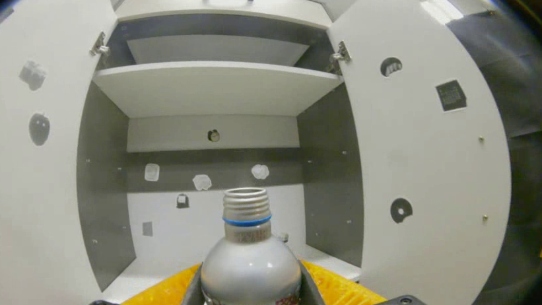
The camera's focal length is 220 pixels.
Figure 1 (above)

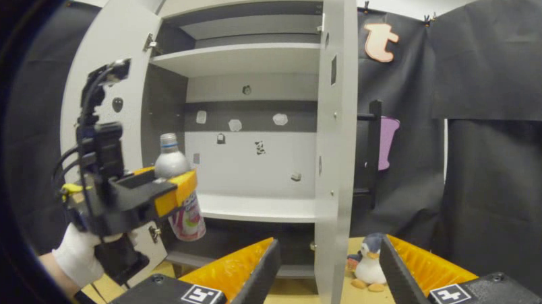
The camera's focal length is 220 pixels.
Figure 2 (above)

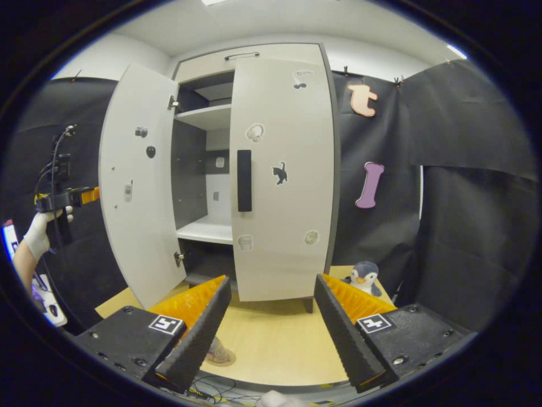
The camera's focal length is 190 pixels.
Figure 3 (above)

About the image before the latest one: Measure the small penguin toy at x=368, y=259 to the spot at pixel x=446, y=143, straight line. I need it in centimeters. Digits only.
82.8
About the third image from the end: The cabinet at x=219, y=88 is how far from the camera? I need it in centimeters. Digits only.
40.1
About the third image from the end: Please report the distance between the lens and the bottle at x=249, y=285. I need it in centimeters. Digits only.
8.5
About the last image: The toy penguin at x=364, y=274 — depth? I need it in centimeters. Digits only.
52.0
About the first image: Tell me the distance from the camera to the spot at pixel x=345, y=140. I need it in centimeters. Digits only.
40.3
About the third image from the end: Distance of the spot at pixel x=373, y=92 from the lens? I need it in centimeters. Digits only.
30.7
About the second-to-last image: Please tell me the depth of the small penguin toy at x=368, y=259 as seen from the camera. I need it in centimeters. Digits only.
51.9
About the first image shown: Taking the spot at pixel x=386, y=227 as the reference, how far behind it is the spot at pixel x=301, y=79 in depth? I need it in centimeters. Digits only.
11.9
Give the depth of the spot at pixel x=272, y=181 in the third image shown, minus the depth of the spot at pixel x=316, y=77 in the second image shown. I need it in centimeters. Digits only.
-27.1
